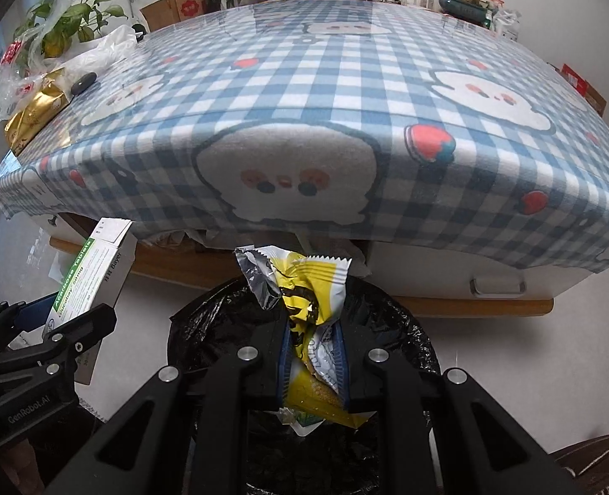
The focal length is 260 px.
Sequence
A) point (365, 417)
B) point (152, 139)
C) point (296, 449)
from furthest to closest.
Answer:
point (296, 449) > point (152, 139) > point (365, 417)

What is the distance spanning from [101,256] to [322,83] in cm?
17.8

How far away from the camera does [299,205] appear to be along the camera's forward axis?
15.6 centimetres

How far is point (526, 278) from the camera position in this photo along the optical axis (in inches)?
10.37

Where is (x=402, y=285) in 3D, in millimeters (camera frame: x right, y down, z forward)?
(130, 52, 324)

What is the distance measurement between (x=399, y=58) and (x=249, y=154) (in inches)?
6.08

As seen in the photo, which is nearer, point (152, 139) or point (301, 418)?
point (152, 139)

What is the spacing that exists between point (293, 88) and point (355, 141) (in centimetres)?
6.0

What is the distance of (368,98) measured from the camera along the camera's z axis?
12.4 centimetres

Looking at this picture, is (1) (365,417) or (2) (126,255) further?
(2) (126,255)

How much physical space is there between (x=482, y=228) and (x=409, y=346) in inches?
6.53

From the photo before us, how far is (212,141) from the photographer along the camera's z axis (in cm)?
12.2

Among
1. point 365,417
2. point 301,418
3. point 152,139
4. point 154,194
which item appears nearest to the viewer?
point 365,417

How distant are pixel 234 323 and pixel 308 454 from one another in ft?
0.740

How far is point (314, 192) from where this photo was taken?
0.464ft

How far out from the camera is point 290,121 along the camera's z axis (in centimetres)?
11.5

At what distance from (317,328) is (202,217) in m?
0.134

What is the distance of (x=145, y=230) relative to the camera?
8.29 inches

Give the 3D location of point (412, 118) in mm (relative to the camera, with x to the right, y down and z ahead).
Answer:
(55, -66, 113)

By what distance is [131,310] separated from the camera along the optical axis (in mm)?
566

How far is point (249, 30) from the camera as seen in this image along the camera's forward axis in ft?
0.768

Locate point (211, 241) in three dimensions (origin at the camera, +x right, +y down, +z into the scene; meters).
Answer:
(-0.145, -0.010, 0.383)
